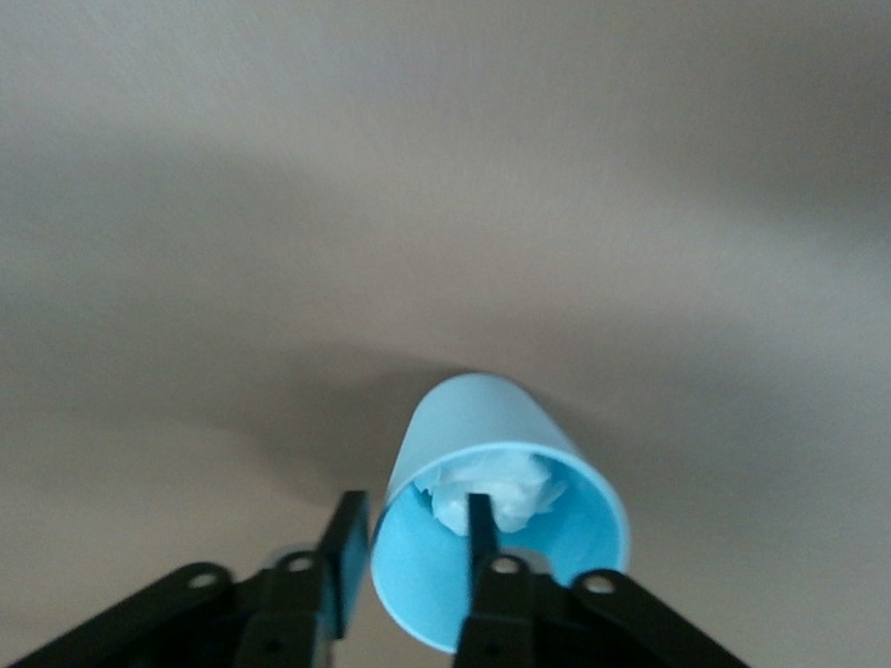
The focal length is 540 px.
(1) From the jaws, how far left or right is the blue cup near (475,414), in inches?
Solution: right: 0.7
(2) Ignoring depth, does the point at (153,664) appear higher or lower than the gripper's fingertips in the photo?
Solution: lower
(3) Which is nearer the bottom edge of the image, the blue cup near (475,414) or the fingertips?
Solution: the fingertips
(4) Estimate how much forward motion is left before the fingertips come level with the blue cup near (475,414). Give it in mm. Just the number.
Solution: 18
